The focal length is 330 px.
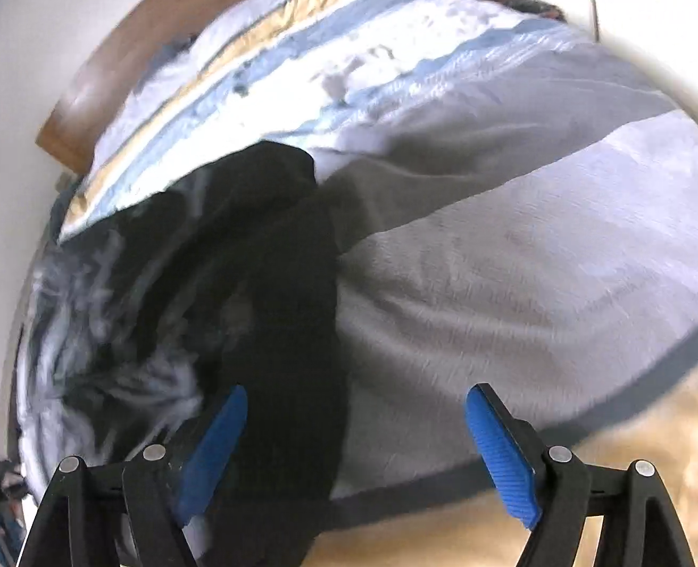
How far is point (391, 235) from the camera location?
8.78 inches

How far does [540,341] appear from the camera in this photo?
0.499ft

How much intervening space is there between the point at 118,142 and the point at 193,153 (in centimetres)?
86.7

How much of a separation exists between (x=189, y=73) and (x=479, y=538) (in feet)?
4.40

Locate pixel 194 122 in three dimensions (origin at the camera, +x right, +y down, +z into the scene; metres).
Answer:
(-0.364, -0.381, 0.639)

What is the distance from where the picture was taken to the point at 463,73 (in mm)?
281

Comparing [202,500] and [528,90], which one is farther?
[528,90]

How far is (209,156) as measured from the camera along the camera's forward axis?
479 mm

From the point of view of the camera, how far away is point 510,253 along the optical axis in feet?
0.59

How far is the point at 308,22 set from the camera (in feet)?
2.23

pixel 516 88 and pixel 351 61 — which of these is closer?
pixel 516 88

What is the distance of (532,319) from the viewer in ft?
0.52

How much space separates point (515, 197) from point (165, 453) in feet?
0.75

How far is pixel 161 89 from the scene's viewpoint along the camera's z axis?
92.7cm

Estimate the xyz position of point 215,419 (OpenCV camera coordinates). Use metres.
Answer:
(-0.039, 0.039, 0.083)

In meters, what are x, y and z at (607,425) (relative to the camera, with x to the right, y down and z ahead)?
(0.132, 0.071, 0.115)

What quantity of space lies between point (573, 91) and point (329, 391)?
322mm

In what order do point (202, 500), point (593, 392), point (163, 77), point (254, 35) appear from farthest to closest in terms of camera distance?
point (163, 77) > point (254, 35) > point (593, 392) > point (202, 500)

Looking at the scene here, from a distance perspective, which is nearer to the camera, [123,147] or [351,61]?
[351,61]

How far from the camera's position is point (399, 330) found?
0.19 m

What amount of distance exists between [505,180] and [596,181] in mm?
69

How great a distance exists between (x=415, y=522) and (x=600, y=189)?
238 millimetres

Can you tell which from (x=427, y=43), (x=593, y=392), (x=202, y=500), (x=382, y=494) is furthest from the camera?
(x=427, y=43)
